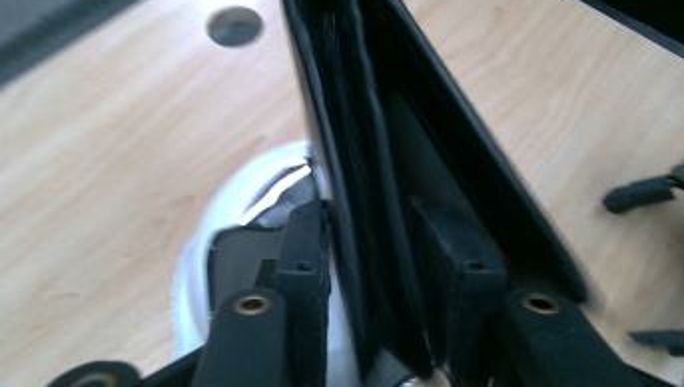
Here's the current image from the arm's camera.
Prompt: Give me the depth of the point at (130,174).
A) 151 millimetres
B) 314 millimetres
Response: B

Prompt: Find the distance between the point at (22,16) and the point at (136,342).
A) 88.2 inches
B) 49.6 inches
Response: B

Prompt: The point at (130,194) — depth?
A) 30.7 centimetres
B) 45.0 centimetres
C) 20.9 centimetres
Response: A

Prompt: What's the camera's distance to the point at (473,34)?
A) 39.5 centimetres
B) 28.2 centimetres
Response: A

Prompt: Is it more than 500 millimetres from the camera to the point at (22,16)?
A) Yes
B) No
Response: A

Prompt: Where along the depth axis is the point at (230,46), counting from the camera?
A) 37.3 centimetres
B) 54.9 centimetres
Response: A

